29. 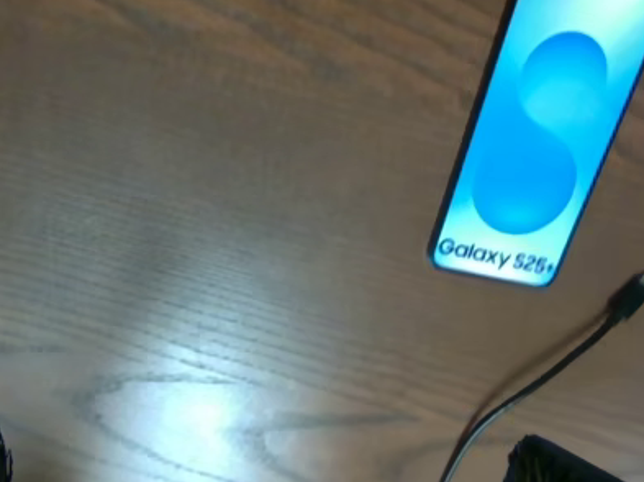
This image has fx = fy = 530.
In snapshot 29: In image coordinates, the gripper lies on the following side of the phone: left.
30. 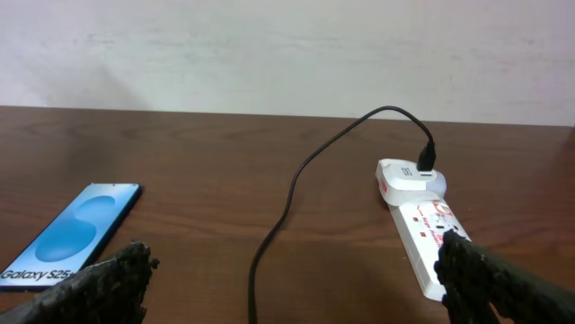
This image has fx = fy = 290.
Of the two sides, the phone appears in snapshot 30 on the left.
